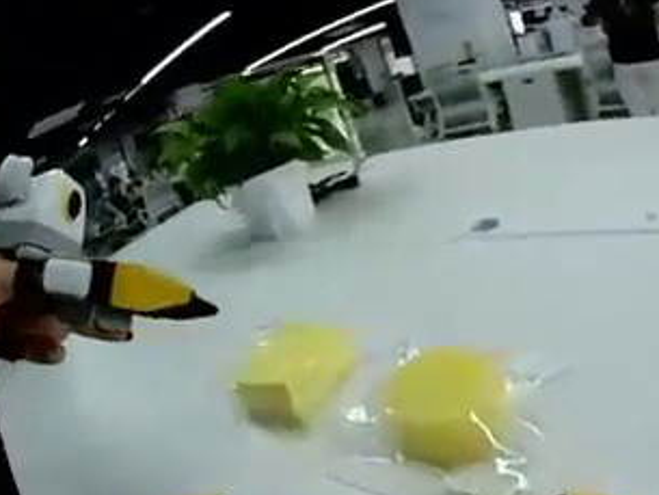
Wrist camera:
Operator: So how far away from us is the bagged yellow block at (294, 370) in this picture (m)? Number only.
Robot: 0.353
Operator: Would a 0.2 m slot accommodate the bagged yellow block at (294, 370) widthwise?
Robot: yes
